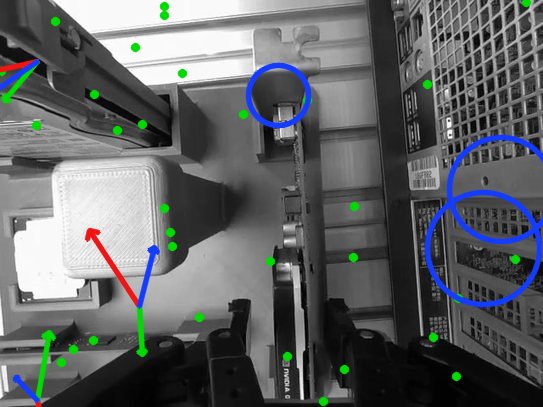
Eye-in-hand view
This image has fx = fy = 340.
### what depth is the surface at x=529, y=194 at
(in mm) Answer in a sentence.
In this image, the depth of the surface at x=529, y=194 is roughly 107 millimetres.

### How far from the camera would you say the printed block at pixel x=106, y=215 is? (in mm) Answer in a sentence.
The distance between the lens and the printed block at pixel x=106, y=215 is 79 millimetres.

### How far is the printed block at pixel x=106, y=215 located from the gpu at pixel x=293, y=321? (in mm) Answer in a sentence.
The gpu at pixel x=293, y=321 lies at a distance from the printed block at pixel x=106, y=215 of about 88 millimetres.

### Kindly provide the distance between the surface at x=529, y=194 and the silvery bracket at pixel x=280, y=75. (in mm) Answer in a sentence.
The surface at x=529, y=194 and the silvery bracket at pixel x=280, y=75 sit about 89 millimetres from each other.

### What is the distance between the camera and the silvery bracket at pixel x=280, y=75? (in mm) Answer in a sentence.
The silvery bracket at pixel x=280, y=75 has a depth from the camera of 100 millimetres.

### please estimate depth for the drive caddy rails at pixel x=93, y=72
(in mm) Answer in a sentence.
The range from the camera to the drive caddy rails at pixel x=93, y=72 is 105 millimetres.

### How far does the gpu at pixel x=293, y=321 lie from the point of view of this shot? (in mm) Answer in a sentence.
The distance between the lens and the gpu at pixel x=293, y=321 is 137 millimetres.

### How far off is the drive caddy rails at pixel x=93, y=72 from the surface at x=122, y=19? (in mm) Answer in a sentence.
The direct distance between the surface at x=122, y=19 and the drive caddy rails at pixel x=93, y=72 works out to 152 millimetres.

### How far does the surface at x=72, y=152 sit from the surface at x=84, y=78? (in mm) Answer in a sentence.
The real-world distance between the surface at x=84, y=78 and the surface at x=72, y=152 is approximately 98 millimetres.

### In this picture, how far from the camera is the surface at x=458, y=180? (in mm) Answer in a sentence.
From the viewpoint of this photo, the surface at x=458, y=180 is 149 millimetres away.

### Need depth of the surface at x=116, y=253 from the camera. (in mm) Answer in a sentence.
The range from the camera to the surface at x=116, y=253 is 79 millimetres.

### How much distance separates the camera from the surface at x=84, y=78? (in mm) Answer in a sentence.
The estimated depth of the surface at x=84, y=78 from the camera is 100 millimetres.

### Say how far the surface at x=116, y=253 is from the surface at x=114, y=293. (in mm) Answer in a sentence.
The Euclidean distance from the surface at x=116, y=253 to the surface at x=114, y=293 measures 166 millimetres.

